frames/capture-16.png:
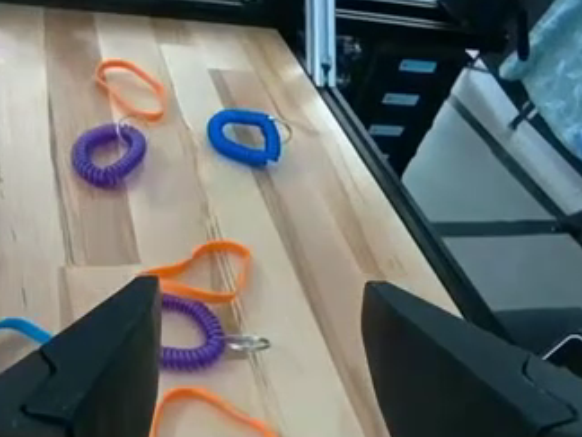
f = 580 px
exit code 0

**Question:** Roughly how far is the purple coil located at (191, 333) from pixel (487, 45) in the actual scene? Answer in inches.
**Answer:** Roughly 21.6 in.

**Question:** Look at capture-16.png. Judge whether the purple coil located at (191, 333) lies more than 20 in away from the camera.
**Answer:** No.

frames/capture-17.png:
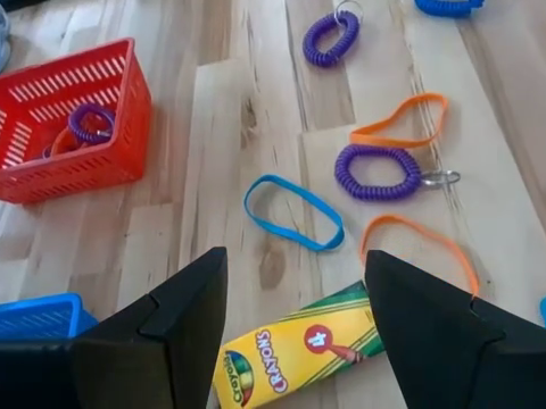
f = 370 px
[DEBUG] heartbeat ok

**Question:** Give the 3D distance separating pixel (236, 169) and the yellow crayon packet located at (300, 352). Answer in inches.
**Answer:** Roughly 5.5 in.

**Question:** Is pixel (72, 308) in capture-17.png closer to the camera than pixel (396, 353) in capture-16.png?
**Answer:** No.

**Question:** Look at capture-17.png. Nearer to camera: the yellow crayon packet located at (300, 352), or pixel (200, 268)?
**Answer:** Pixel (200, 268).

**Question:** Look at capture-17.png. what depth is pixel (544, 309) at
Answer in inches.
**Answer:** Roughly 7.4 in.

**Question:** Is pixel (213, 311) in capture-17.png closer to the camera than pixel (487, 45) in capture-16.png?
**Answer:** Yes.

